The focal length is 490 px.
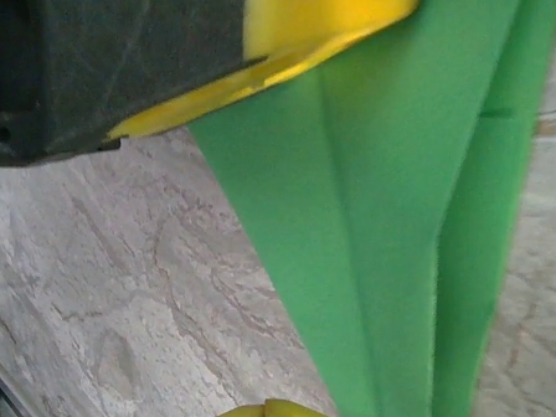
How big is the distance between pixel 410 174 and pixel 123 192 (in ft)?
0.360

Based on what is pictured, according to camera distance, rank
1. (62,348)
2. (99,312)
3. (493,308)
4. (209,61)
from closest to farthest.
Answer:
(209,61) → (493,308) → (99,312) → (62,348)

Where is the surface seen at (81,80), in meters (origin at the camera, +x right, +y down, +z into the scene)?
(-0.029, -0.019, 0.072)

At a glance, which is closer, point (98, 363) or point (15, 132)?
point (15, 132)

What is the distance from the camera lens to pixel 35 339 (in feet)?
0.805

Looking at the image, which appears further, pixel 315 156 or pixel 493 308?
pixel 315 156

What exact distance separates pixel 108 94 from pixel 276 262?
0.069 metres

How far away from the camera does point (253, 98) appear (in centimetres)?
12.7

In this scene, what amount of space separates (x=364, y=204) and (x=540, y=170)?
0.116 ft

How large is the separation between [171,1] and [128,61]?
10mm

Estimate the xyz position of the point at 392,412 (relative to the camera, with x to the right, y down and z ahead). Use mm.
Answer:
(27, 47, 110)

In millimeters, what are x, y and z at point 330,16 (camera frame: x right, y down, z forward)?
(8, -29, 77)

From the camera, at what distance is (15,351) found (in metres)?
0.269

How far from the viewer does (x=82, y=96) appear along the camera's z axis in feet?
0.239

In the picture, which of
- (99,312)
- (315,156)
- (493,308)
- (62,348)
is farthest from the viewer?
(62,348)

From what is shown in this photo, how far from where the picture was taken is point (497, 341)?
95mm

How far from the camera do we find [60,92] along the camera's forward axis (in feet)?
0.239

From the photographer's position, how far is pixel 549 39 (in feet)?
0.276

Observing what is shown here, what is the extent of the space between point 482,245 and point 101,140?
0.243ft

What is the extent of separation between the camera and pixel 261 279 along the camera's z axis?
0.134 metres

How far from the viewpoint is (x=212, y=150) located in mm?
139

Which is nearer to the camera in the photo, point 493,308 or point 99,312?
point 493,308

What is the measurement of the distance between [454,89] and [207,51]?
0.159 ft
